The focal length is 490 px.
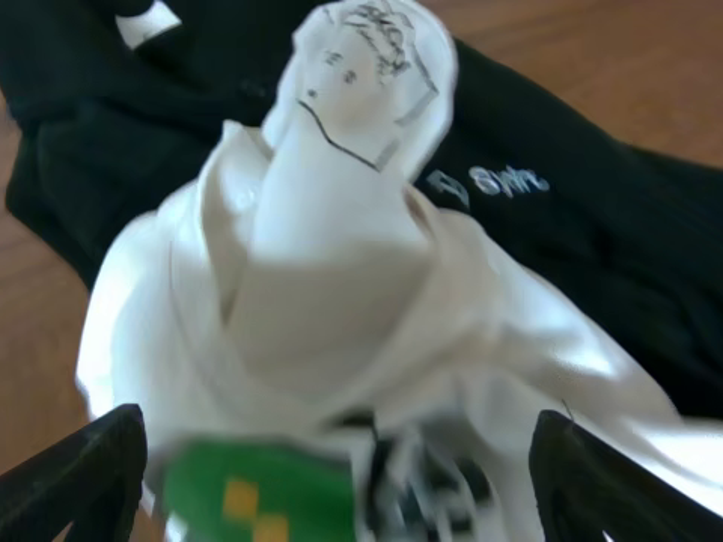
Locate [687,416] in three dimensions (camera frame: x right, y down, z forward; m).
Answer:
(0.110, 0.049, 0.170)

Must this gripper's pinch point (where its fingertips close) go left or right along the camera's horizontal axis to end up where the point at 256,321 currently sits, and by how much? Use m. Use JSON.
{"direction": "left", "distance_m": 0.022}

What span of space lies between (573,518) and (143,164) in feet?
0.579

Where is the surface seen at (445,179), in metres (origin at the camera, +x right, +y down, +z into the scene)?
(0.033, -0.037, 0.198)

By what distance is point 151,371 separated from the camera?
0.125m

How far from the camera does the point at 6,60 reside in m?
0.202

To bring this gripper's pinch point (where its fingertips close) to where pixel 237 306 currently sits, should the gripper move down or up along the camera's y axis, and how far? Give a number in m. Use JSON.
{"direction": "up", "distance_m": 0.026}

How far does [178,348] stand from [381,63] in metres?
0.092

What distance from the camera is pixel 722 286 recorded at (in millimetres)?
173

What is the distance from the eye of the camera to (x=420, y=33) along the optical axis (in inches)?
5.36

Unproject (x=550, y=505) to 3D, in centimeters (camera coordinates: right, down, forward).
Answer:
(3.4, 4.2, 9.0)

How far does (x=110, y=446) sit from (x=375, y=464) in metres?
0.072

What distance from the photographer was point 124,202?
18.3cm

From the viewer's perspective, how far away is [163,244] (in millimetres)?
133

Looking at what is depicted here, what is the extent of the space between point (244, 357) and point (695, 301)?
0.156 metres

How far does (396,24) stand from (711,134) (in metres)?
0.189

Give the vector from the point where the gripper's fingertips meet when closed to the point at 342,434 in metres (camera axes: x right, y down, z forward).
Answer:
(0.000, 0.009, 0.034)

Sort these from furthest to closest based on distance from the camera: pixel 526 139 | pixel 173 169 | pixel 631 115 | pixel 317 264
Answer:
pixel 631 115 → pixel 526 139 → pixel 173 169 → pixel 317 264

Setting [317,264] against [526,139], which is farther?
[526,139]

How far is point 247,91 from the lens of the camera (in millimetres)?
210

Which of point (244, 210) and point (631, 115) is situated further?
point (631, 115)

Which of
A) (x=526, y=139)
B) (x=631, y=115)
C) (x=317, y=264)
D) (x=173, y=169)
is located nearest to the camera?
(x=317, y=264)

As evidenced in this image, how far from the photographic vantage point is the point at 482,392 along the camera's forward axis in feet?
0.421

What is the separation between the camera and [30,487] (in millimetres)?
60

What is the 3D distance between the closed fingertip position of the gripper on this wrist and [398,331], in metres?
0.040

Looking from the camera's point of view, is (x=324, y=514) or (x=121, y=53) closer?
(x=324, y=514)

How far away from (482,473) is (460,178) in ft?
0.381
